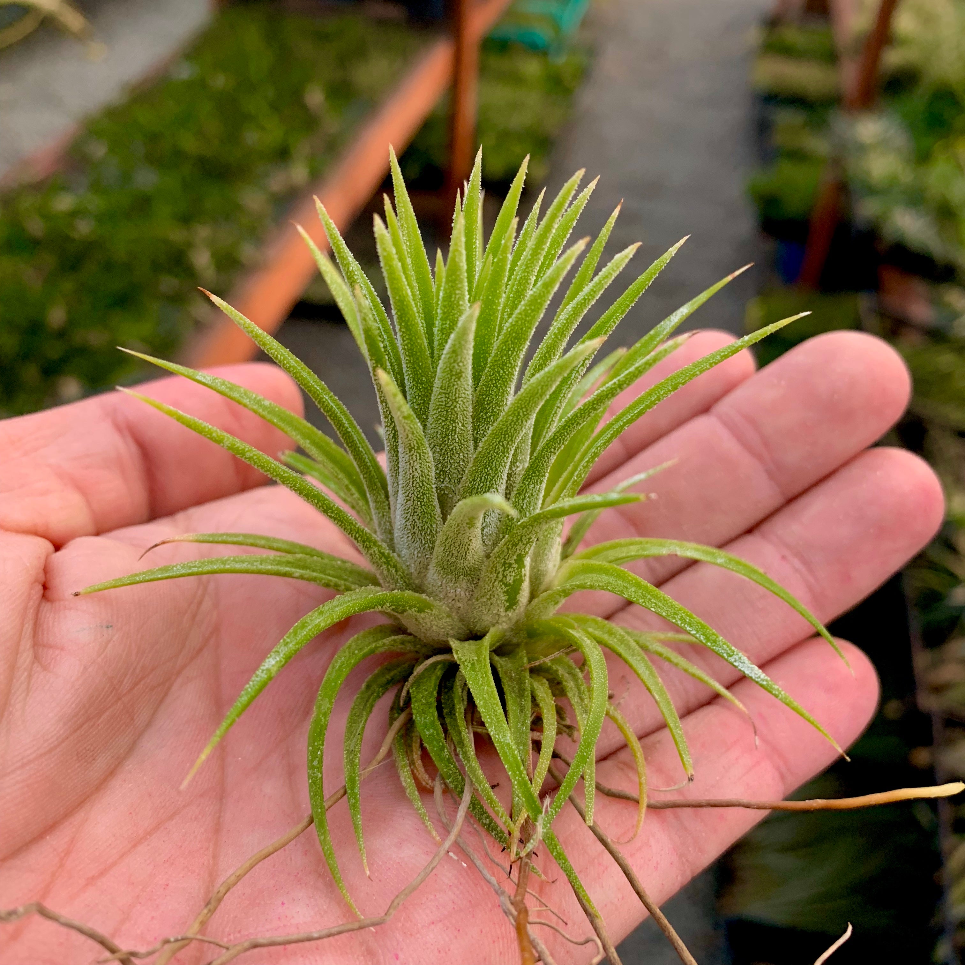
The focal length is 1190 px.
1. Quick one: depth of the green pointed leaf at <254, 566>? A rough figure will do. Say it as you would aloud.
One hundred seventy-seven millimetres.
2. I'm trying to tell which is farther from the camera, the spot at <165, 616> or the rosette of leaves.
The spot at <165, 616>.
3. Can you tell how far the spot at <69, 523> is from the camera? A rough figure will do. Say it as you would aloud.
Two hundred six millimetres.
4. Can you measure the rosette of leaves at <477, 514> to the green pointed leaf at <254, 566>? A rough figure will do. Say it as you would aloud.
Thirty-five millimetres.
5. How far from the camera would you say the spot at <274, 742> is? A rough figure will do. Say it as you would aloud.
One hundred ninety-six millimetres.
